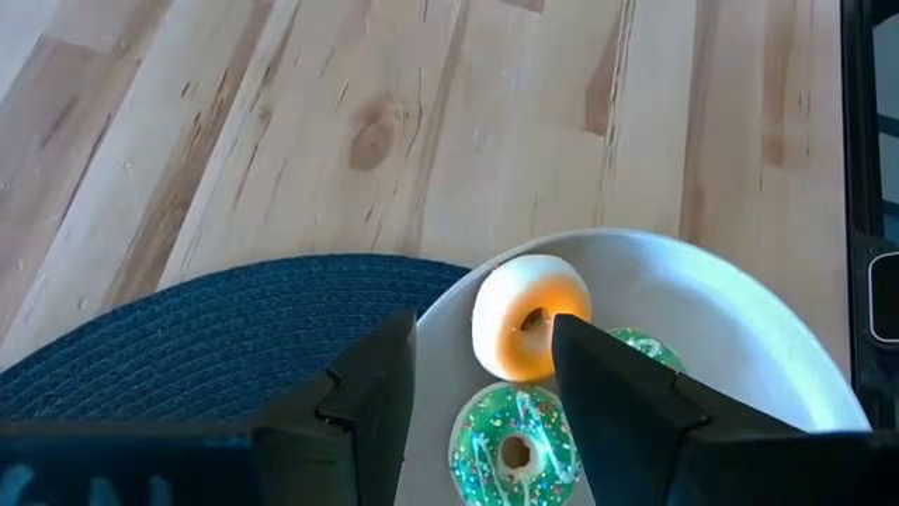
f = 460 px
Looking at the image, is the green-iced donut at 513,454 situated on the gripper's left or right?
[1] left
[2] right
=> [2] right
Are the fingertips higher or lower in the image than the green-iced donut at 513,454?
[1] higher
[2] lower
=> [1] higher
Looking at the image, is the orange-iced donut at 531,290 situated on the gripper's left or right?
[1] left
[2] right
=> [2] right
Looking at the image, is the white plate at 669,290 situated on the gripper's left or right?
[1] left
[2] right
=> [2] right
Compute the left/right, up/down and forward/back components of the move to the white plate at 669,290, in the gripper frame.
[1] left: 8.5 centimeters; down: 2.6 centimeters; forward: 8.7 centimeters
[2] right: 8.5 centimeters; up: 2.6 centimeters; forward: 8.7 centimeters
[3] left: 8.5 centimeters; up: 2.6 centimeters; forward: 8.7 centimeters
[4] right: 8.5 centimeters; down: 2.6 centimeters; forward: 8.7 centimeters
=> [4] right: 8.5 centimeters; down: 2.6 centimeters; forward: 8.7 centimeters
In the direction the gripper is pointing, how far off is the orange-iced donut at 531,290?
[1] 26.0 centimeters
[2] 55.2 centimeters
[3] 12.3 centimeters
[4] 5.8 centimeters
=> [4] 5.8 centimeters
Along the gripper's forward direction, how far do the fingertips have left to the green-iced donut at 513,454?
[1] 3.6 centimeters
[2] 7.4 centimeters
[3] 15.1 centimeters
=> [1] 3.6 centimeters
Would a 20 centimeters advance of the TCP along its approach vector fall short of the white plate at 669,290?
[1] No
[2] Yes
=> [1] No
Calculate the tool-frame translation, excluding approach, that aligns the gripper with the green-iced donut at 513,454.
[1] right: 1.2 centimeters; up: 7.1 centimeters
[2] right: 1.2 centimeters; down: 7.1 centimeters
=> [2] right: 1.2 centimeters; down: 7.1 centimeters
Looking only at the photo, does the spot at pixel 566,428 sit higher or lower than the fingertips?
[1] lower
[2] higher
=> [1] lower
